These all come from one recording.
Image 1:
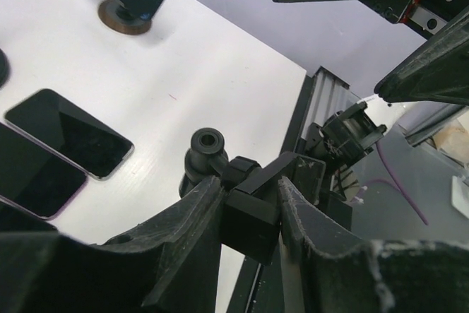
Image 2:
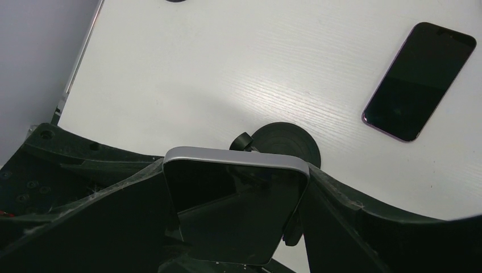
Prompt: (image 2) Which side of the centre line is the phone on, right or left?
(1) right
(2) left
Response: 1

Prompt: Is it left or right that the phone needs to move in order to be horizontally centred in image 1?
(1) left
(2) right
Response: 2

